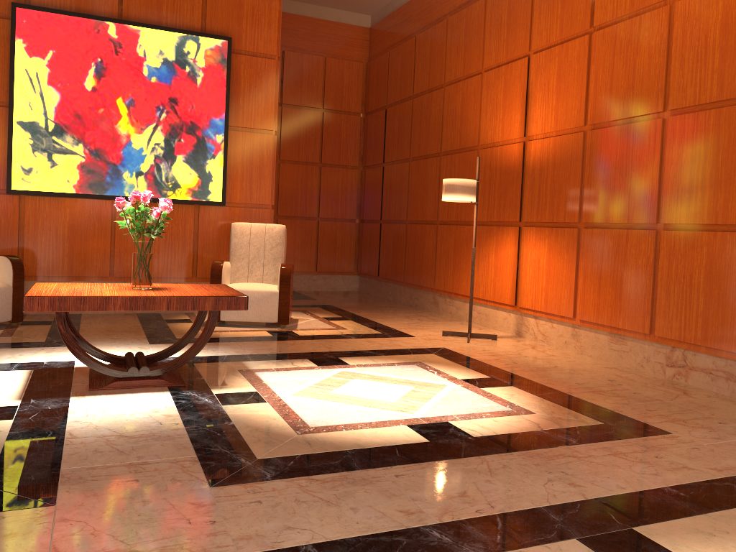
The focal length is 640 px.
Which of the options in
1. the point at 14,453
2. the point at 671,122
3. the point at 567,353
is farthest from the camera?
the point at 567,353

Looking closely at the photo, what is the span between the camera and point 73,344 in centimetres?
350

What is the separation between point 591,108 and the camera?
5.20m

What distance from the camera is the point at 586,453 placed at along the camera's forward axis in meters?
2.85

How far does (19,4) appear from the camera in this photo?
19.0 ft

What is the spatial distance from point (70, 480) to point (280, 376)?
5.89 feet

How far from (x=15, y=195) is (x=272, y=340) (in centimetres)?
286

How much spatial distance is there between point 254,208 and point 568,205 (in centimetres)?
326

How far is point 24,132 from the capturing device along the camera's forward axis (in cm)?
588

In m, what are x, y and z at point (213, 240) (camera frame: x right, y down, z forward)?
(-1.62, -0.11, 6.66)

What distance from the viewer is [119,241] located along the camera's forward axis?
20.7 ft

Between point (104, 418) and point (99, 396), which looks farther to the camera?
point (99, 396)

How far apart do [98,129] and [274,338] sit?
2.73 metres

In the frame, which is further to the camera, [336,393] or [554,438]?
[336,393]

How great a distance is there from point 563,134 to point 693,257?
171cm

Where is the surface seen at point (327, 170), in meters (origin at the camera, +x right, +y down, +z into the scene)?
(-0.60, -1.18, 9.42)

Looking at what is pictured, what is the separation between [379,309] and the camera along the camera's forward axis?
7646 millimetres

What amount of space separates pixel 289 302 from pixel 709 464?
385 cm

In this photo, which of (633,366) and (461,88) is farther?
(461,88)

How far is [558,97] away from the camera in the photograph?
5568 millimetres

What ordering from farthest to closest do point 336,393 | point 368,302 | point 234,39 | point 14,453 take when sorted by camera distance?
point 368,302
point 234,39
point 336,393
point 14,453

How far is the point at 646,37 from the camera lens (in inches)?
185

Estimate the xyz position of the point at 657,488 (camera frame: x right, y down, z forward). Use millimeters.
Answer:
(1129, 928, 2485)
